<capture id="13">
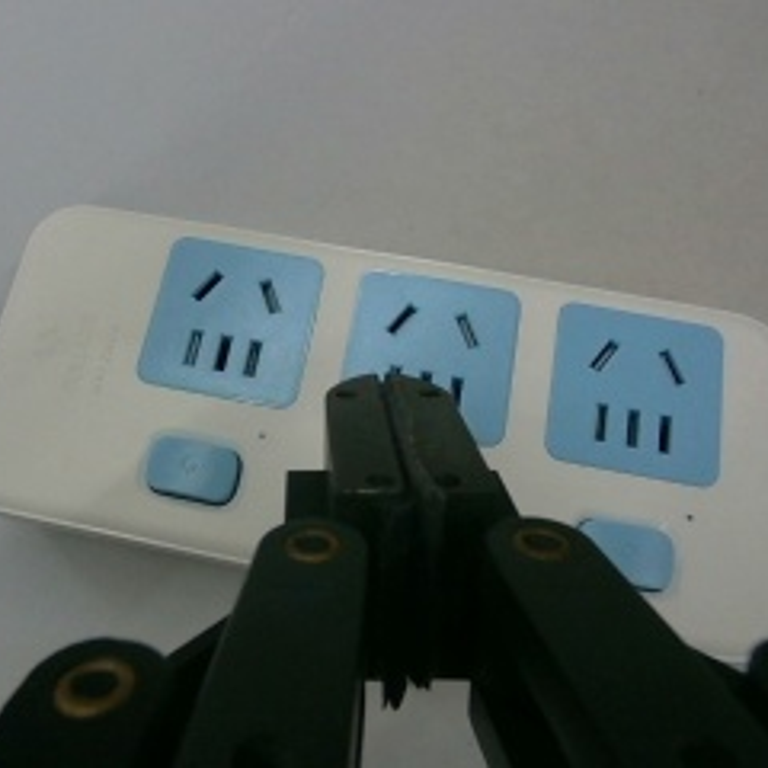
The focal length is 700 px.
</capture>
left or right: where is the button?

left

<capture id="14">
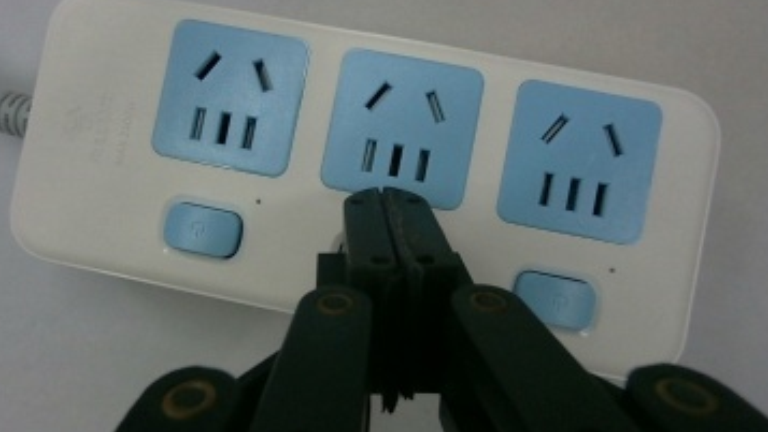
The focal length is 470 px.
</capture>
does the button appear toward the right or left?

left

